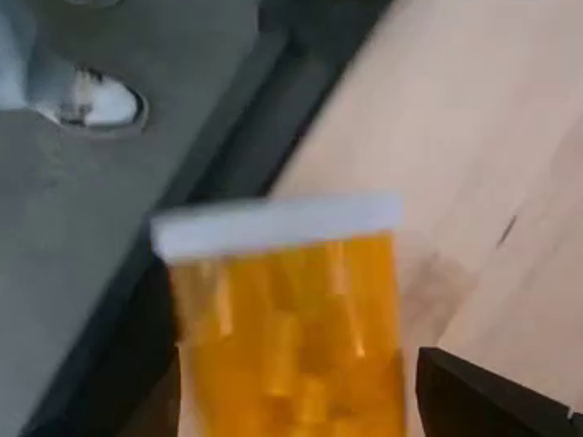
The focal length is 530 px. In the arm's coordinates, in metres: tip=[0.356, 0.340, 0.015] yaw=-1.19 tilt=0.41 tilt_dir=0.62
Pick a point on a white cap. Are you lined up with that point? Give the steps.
White cap: pixel (240, 225)
Where the gripper would land: (308, 364)
Gap right in the picture ≈ -0.014 m
Gap up in the picture ≈ 0.028 m
Picture right, in the arm's axes = (cos(yaw), sin(yaw)) = (cos(-1.19), sin(-1.19)) = (0.372, -0.928)
Picture up, in the arm's axes = (-sin(yaw), cos(yaw)) = (0.928, 0.372)
Move = gap right × picture right + gap up × picture up = -0.014 × (0.372, -0.928) + 0.028 × (0.928, 0.372) = (0.021, 0.023) m
New position = tip + move = (0.356, 0.340) + (0.021, 0.023) = (0.377, 0.363) m
Length of the move = √(0.021² + 0.023²) = 0.031 m
Lined up (within 0.02 m)? 0.031 ≥ 0.02, so no
